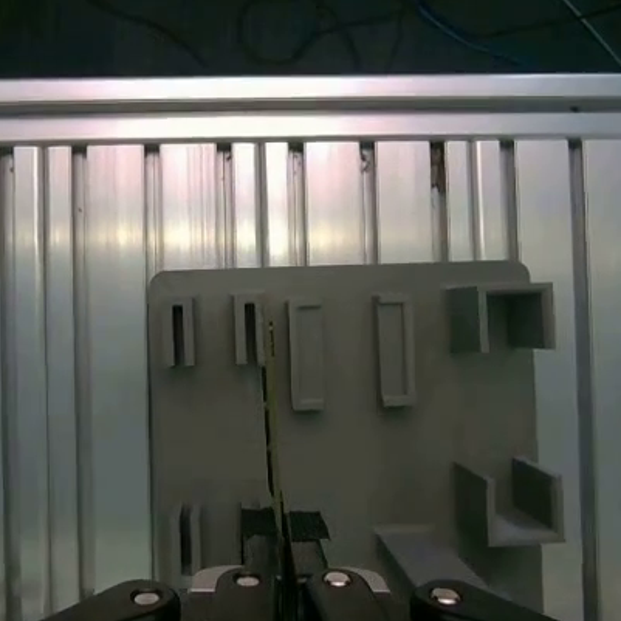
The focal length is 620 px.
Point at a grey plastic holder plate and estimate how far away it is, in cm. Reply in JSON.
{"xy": [394, 406], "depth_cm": 32.8}
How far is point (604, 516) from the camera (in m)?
0.337
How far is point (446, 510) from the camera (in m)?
0.326
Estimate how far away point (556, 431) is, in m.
0.337
